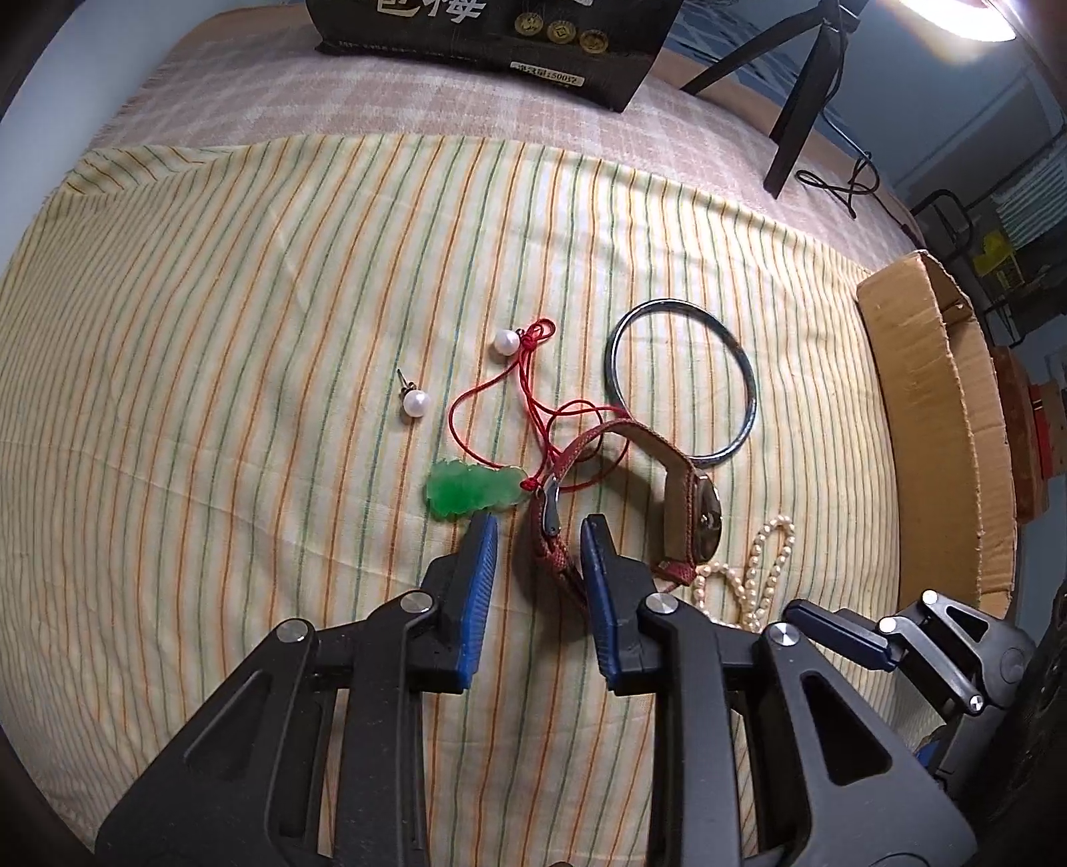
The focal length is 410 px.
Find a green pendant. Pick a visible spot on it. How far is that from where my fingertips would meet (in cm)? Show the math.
Where the fingertips would meet: at (533, 527), depth ≈ 13.1 cm
Green pendant: at (461, 489), depth ≈ 12.3 cm
Ahead = object depth − fingertip depth = 12.3 − 13.1 = -0.8 cm
Right of the fingertips ≈ -2.2 cm
Down from the fingertips ≈ -1.4 cm
Straight-line distance = √(ahead² + right² + down²) = √((-0.8)² + (-2.2)² + (-1.4)²) = 2.7 cm
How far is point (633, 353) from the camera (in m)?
0.153
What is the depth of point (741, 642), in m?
0.067
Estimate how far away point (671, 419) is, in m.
0.149
